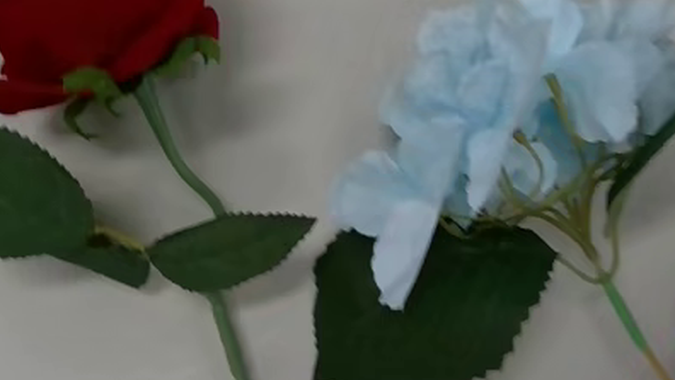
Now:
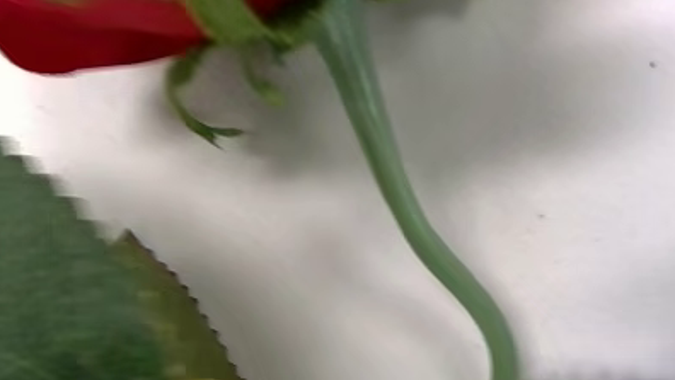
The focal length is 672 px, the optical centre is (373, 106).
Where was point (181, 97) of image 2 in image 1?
[65, 121]
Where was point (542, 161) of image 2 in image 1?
[235, 138]
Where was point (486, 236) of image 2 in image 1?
[212, 171]
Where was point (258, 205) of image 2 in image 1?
[107, 168]
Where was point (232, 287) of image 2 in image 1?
[98, 205]
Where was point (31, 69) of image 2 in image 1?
[8, 112]
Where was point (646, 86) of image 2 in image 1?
[276, 104]
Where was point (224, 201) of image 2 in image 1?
[90, 168]
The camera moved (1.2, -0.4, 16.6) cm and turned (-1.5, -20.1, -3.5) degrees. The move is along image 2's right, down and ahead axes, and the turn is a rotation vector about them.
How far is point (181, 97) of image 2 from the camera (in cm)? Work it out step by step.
Match in image 1: (65, 121)
Lens distortion: small
Corrected for the turn = (65, 121) rotated by (1.5, 20.1, 3.5) degrees = (320, 92)
Parallax in x = 320 − 181 = 139 px
Pixels from centre = 320 − 373 = -53 px
Depth = (focal length × move right − pixels from centre × move ahead) ÷ parallax = (672 × 1.2 − (-53) × 16.6) ÷ 139 = (806.4 − (-879.8)) ÷ 139 = 1686.2 ÷ 139 = 12.1 cm
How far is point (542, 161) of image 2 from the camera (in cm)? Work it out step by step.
Match in image 1: (235, 138)
Lens distortion: small
Corrected for the turn = (235, 138) rotated by (1.5, 20.1, 3.5) degrees = (472, 119)
Parallax in x = 472 − 542 = -70 px
Pixels from centre = 472 − 373 = 99 px
Depth = (focal length × move right − pixels from centre × move ahead) ÷ parallax = (672 × 1.2 − 99 × 16.6) ÷ (-70) = (806.4 − 1643.4) ÷ (-70) = -837 ÷ (-70) = 12.0 cm
